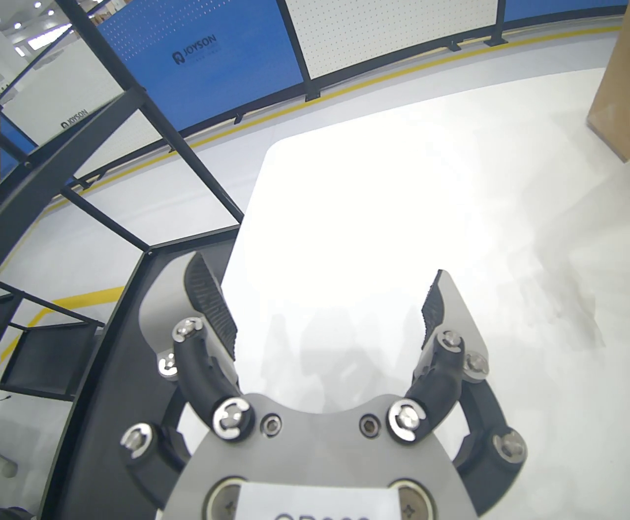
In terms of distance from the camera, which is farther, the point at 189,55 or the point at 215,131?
the point at 215,131

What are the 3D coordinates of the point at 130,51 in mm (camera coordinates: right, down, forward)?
(-1406, -1534, 1573)

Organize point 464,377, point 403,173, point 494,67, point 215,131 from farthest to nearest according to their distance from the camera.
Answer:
point 215,131, point 494,67, point 403,173, point 464,377

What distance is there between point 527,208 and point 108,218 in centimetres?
83.1

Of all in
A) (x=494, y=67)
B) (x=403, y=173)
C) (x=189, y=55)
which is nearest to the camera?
(x=403, y=173)

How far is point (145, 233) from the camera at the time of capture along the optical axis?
4.747 feet

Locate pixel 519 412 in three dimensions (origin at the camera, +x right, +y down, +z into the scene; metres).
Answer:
(0.115, 0.088, 0.126)

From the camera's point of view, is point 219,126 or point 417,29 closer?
point 417,29

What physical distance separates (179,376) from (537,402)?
0.18 m

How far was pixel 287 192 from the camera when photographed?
309 mm

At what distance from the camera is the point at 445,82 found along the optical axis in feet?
4.77

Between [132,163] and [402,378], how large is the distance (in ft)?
9.91

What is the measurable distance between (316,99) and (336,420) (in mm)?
2249

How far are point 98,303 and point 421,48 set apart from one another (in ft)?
9.10

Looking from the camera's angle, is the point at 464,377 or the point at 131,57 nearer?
the point at 464,377

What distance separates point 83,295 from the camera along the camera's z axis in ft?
4.28

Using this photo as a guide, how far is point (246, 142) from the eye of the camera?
181.2cm

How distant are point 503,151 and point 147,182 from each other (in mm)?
2364

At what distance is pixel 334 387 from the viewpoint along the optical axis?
165 millimetres

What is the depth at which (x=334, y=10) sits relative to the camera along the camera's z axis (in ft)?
4.99

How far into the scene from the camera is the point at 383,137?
0.31m

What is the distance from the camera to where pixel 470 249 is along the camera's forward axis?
190 mm

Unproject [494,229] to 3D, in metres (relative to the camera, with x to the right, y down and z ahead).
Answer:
(0.145, -0.025, 0.192)
